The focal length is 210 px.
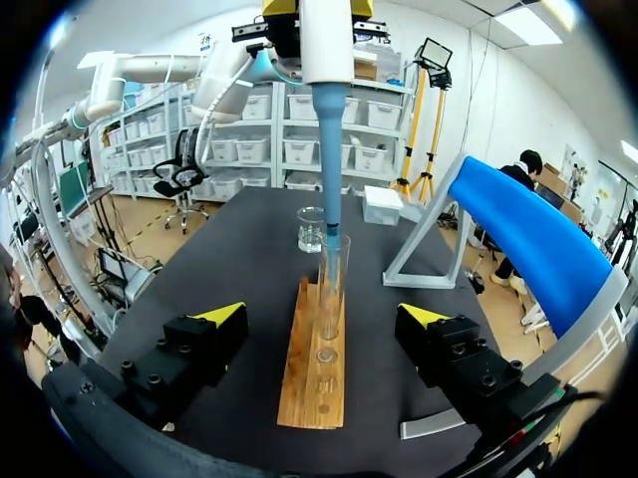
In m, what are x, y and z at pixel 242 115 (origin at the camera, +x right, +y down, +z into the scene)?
(-0.757, -1.109, 1.653)

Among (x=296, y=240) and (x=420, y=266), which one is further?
(x=296, y=240)

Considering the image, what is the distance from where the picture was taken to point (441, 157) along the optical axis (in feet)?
6.81

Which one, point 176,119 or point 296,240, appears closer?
point 296,240

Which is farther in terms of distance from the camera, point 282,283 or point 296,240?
point 296,240

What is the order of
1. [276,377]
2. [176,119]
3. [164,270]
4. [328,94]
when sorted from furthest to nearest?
1. [176,119]
2. [164,270]
3. [276,377]
4. [328,94]

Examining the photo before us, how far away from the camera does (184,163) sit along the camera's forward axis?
1.68 metres

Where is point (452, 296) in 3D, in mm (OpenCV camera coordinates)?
(264, 130, 359)

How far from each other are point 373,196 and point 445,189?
31.5cm

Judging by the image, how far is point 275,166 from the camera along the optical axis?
190.0 cm

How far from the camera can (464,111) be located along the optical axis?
173.0 cm

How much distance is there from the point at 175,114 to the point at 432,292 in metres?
2.89

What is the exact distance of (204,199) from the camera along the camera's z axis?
2155 millimetres

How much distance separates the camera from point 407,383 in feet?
0.72

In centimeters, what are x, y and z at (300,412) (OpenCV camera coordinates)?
(-2.6, 20.9, 17.6)

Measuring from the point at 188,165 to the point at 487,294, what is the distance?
2.81 meters

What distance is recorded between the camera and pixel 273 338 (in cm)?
27.8

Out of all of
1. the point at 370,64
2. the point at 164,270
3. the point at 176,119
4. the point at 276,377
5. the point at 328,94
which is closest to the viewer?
the point at 328,94

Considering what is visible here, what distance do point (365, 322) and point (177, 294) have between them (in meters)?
0.34

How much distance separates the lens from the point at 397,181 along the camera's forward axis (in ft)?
5.65

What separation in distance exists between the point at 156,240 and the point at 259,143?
4.548 ft

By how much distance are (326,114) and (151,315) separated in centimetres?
41.0

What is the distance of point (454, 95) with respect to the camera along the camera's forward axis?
1.66m
